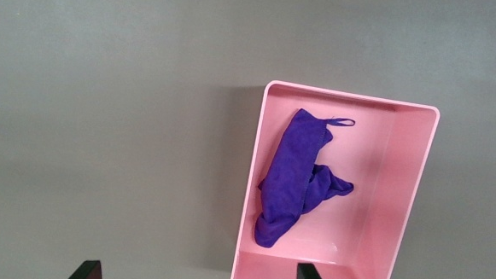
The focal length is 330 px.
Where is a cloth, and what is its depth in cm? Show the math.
Location: (295, 178)
Edge pixels: (270, 166), (334, 196)
Size in the image = √((334 − 270)² + (196 − 166)²) = 71 px
Real size ≈ 11.9 cm
Depth = focal length × real size / size in the image = 330 × 11.9 / 71 = 55.3 cm
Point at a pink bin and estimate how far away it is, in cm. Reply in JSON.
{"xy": [411, 199], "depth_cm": 47.2}
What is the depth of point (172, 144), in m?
0.562
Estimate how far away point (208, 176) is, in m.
0.575
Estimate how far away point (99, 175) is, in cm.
57.8
